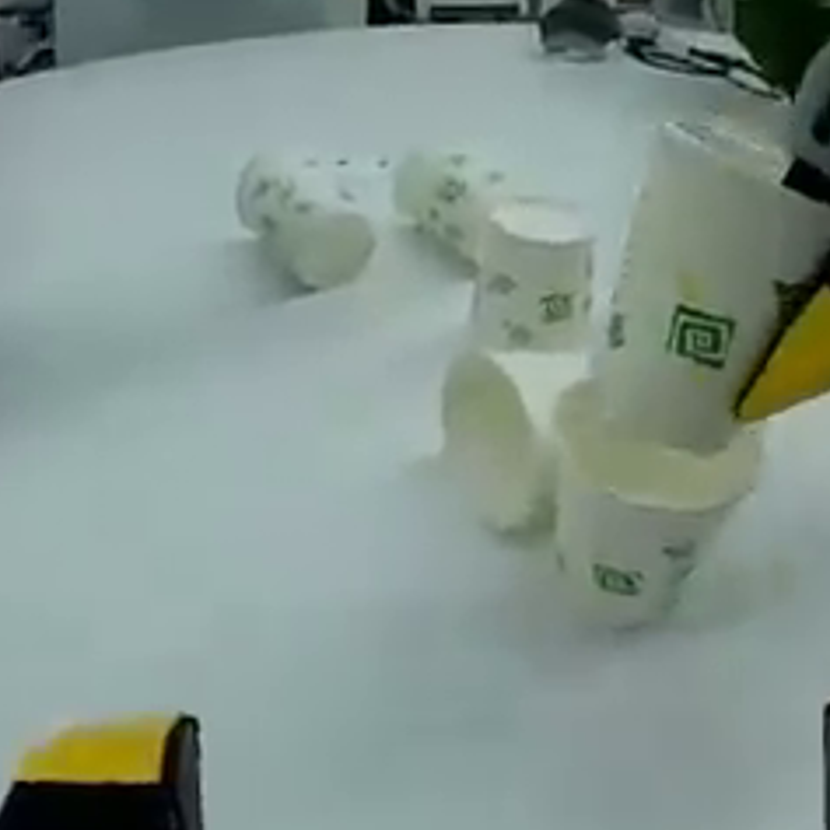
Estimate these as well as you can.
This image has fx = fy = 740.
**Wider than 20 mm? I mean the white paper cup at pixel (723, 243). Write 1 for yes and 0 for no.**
1

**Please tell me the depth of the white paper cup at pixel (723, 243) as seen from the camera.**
Estimated at 183 mm.

